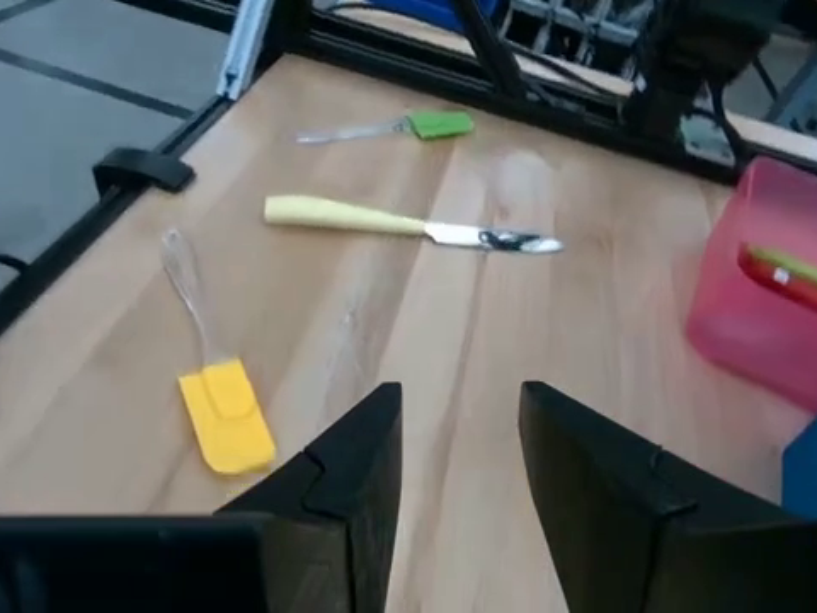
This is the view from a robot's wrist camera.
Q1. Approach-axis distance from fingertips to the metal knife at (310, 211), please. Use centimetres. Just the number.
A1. 26.7

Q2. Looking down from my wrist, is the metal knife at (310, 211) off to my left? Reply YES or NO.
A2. YES

